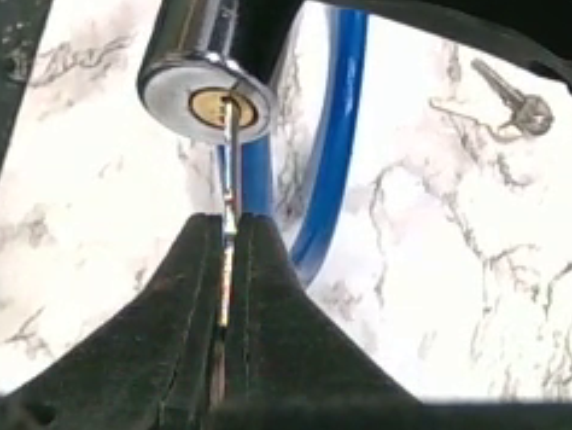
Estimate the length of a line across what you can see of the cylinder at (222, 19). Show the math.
Actual size ≈ 2.2 cm
Endpoints: (162, 6), (289, 34)
Size in pixels = √((289 - 162)² + (34 - 6)²) = 130 px
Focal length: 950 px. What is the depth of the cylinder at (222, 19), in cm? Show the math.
Distance = focal length · actual size / size in pixels = 950 · 2.2 / 130 = 16.1 cm
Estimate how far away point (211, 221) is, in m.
0.139
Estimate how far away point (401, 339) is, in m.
0.388
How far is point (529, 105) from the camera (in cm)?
42.2
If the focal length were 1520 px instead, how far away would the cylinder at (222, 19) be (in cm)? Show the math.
Distance = focal length · actual size / size in pixels = 1520 · 2.2 / 130 = 25.7 cm
